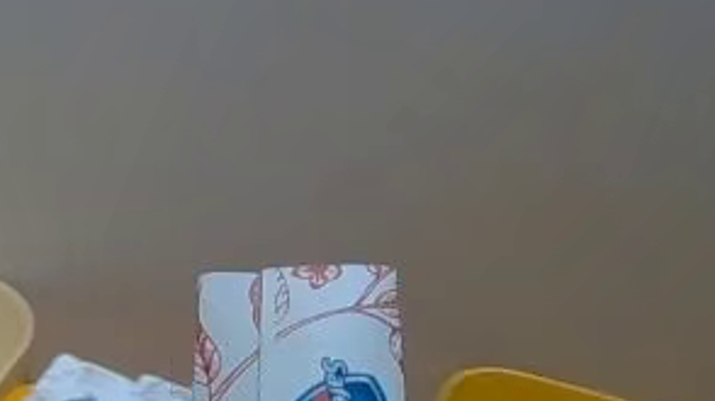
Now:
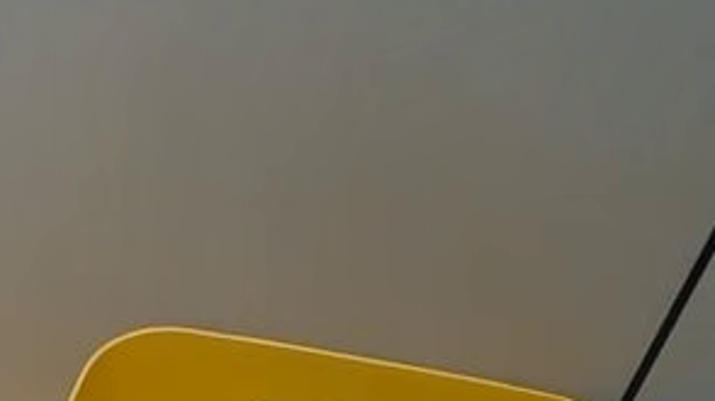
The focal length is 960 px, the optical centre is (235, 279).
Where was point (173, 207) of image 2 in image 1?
[535, 265]
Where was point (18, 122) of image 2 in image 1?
[423, 184]
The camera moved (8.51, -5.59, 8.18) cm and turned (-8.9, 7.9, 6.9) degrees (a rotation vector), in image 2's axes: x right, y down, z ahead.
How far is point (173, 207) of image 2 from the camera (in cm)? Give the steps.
Same point in image 1: (535, 265)
Lens distortion: small
Corrected for the turn = (535, 265) rotated by (8.9, -7.9, -6.9) degrees = (386, 90)
Parallax in x = 386 - 173 = 213 px
Pixels from centre = 386 - 235 = 151 px
Depth = (focal length · move right - pixels from centre · move ahead) / parallax = (960 · 8.51 - 151 · 8.18) / 213 = (8169.6 - 1235.18) / 213 = 6934.42 / 213 = 32.6 cm
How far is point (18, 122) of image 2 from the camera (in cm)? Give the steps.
Same point in image 1: (423, 184)
Lens distortion: small
Corrected for the turn = (423, 184) rotated by (8.9, -7.9, -6.9) degrees = (270, 18)
Parallax in x = 270 - 18 = 252 px
Pixels from centre = 270 - 235 = 35 px
Depth = (focal length · move right - pixels from centre · move ahead) / parallax = (960 · 8.51 - 35 · 8.18) / 252 = (8169.6 - 286.3) / 252 = 7883.3 / 252 = 31.3 cm
